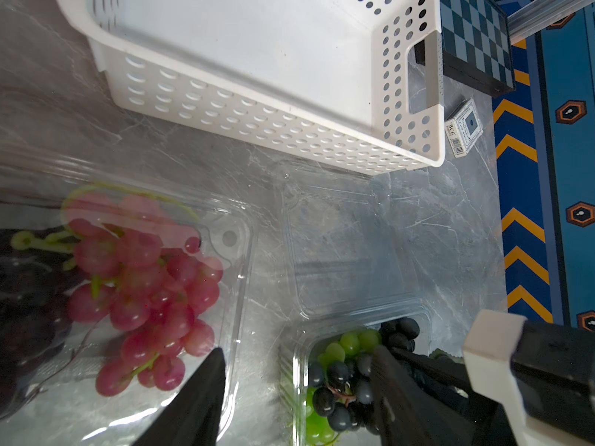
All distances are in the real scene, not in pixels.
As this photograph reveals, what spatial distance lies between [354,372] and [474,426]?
3.58 inches

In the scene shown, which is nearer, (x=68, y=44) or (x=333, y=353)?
(x=68, y=44)

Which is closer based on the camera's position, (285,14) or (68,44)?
(68,44)

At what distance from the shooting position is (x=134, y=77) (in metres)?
0.132

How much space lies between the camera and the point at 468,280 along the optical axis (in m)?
0.427

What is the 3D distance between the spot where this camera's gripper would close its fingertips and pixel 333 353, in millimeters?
147

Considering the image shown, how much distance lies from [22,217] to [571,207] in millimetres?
781

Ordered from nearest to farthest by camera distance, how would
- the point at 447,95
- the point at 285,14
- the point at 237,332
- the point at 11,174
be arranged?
the point at 11,174 < the point at 237,332 < the point at 285,14 < the point at 447,95

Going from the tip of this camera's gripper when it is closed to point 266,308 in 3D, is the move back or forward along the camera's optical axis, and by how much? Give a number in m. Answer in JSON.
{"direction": "forward", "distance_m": 0.130}

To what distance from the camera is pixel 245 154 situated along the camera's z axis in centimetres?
22.6

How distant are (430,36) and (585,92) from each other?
46.5 cm

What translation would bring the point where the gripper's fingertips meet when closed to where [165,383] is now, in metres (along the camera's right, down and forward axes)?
(-0.081, 0.042, 0.058)

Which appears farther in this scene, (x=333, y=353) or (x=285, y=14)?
(x=285, y=14)

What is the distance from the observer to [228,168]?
0.709ft

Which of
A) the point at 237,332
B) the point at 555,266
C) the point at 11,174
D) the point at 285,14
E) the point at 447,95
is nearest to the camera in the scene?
the point at 11,174

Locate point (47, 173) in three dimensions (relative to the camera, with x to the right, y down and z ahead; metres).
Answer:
(-0.154, -0.029, 0.155)

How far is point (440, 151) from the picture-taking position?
0.247 metres

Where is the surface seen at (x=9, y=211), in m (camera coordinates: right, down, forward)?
(-0.166, -0.006, 0.146)

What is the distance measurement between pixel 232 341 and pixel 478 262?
453 mm

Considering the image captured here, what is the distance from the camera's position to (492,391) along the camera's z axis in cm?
12.3

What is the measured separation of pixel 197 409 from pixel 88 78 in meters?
0.205

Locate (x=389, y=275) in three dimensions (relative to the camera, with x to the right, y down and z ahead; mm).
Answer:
(118, 62, 319)

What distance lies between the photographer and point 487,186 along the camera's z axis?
1.620 ft

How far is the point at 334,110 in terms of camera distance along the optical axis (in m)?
0.285

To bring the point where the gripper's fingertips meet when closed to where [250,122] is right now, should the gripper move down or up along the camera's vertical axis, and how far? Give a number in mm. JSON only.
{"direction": "up", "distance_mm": 118}

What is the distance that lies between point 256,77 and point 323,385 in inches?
10.44

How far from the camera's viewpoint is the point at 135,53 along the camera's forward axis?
11.2cm
